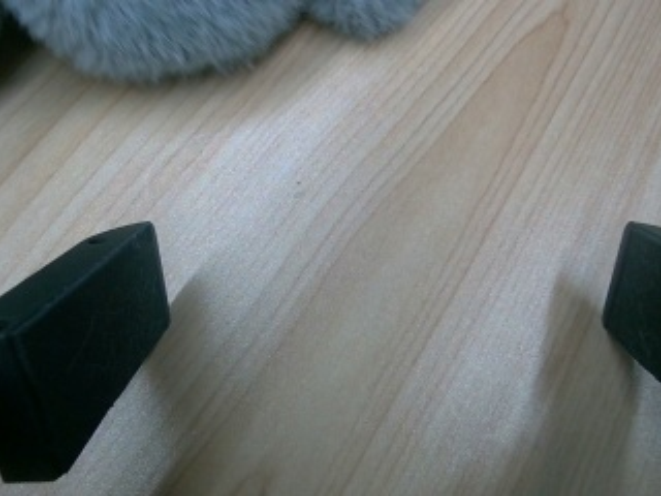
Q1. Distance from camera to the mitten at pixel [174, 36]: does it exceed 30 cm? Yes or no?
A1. no

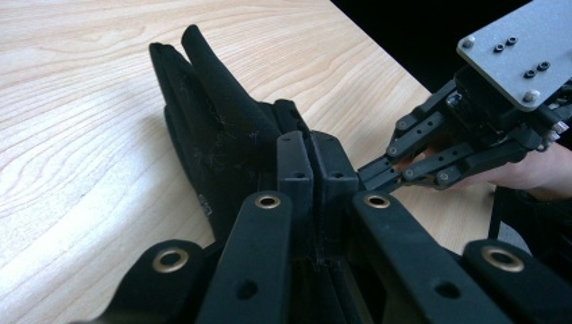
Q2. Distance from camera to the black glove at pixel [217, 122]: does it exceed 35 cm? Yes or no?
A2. no

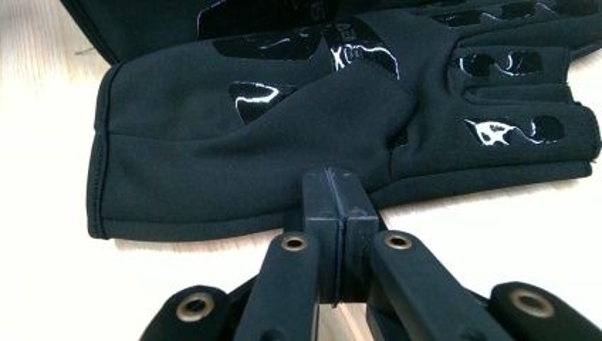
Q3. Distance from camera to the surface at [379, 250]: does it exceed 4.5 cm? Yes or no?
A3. yes

